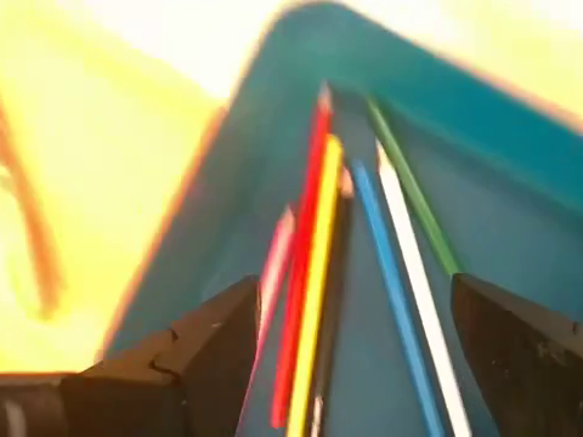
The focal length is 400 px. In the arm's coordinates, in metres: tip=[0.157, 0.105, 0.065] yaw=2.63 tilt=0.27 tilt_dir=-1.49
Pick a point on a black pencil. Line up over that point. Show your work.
Black pencil: at (337, 268)
Going straight down, the gripper lands at: (366, 235)
Offset right in the picture ≈ -0.014 m
Offset up in the picture ≈ -0.017 m
Picture right, in the arm's axes = (cos(yaw), sin(yaw)) = (cos(2.63), sin(2.63)) = (-0.872, 0.490)
Picture up, in the arm's axes = (-sin(yaw), cos(yaw)) = (-0.490, -0.872)
Move = offset right * picture right + offset up * picture up = -0.014 * (-0.872, 0.490) + (-0.017) * (-0.490, -0.872) = (0.021, 0.008) m
Target = tip + move = (0.157, 0.105) + (0.021, 0.008) = (0.178, 0.113) m
Length of the move = sqrt(0.021^2 + 0.008^2) = 0.022 m
Lined up before moving (within 0.02 m)? 0.022 >= 0.02, so no
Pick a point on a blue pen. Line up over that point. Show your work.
Blue pen: at (367, 193)
Going straight down, the gripper lands at: (366, 235)
Offset right in the picture ≈ 0.000 m
Offset up in the picture ≈ 0.020 m
Picture right, in the arm's axes = (cos(yaw), sin(yaw)) = (cos(2.63), sin(2.63)) = (-0.872, 0.490)
Picture up, in the arm's axes = (-sin(yaw), cos(yaw)) = (-0.490, -0.872)
Move = offset right * picture right + offset up * picture up = 0.000 * (-0.872, 0.490) + 0.020 * (-0.490, -0.872) = (-0.010, -0.017) m
Target = tip + move = (0.157, 0.105) + (-0.010, -0.017) = (0.147, 0.088) m
Length of the move = sqrt((-0.010)^2 + (-0.017)^2) = 0.01972 m
Lined up before moving (within 0.02 m)? 0.01972 < 0.02, so yes
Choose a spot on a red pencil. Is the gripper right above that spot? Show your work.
Red pencil: at (301, 243)
Going straight down, the gripper lands at: (366, 235)
Offset right in the picture ≈ -0.032 m
Offset up in the picture ≈ -0.005 m
Picture right, in the arm's axes = (cos(yaw), sin(yaw)) = (cos(2.63), sin(2.63)) = (-0.872, 0.490)
Picture up, in the arm's axes = (-sin(yaw), cos(yaw)) = (-0.490, -0.872)
Move = offset right * picture right + offset up * picture up = -0.032 * (-0.872, 0.490) + (-0.005) * (-0.490, -0.872) = (0.030, -0.011) m
Target = tip + move = (0.157, 0.105) + (0.030, -0.011) = (0.187, 0.094) m
Length of the move = sqrt(0.030^2 + (-0.011)^2) = 0.032 m
Lined up (within 0.02 m)? 0.032 >= 0.02, so no
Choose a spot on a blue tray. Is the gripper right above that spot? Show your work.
Blue tray: at (572, 228)
Going straight down, the gripper lands at: (366, 235)
Offset right in the picture ≈ 0.093 m
Offset up in the picture ≈ 0.005 m
Picture right, in the arm's axes = (cos(yaw), sin(yaw)) = (cos(2.63), sin(2.63)) = (-0.872, 0.490)
Picture up, in the arm's axes = (-sin(yaw), cos(yaw)) = (-0.490, -0.872)
Move = offset right * picture right + offset up * picture up = 0.093 * (-0.872, 0.490) + 0.005 * (-0.490, -0.872) = (-0.084, 0.041) m
Target = tip + move = (0.157, 0.105) + (-0.084, 0.041) = (0.073, 0.146) m
Length of the move = sqrt((-0.084)^2 + 0.041^2) = 0.093 m
Lined up (within 0.02 m)? 0.093 >= 0.02, so no
